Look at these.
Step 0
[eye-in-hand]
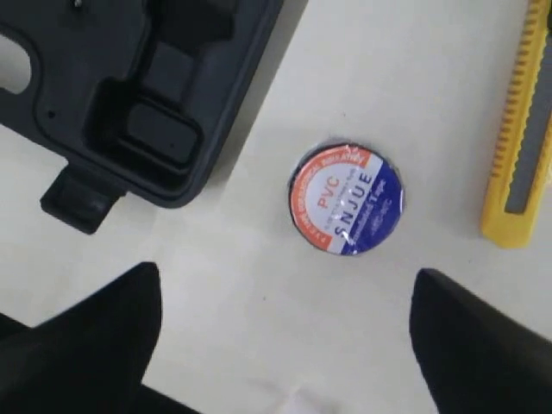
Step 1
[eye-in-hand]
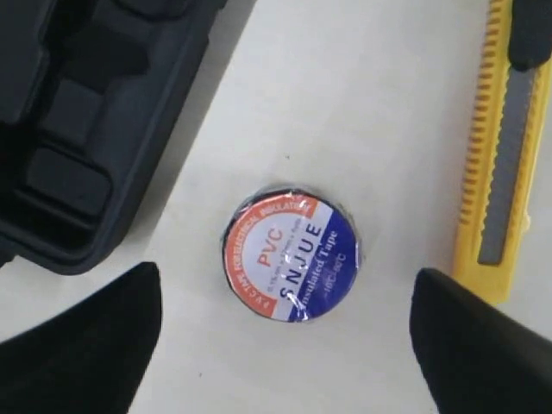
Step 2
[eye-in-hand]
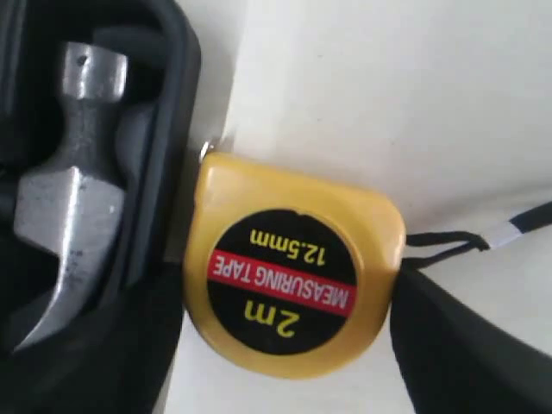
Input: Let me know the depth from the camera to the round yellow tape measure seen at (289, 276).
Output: around 0.108 metres
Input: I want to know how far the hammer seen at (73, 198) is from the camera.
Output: around 0.104 metres
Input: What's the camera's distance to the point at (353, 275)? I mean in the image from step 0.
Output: around 0.222 metres
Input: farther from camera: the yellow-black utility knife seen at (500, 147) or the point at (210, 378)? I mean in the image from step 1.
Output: the point at (210, 378)
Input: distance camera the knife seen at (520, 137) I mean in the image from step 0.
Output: around 0.186 metres
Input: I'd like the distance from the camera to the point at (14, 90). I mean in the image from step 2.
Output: around 0.100 metres
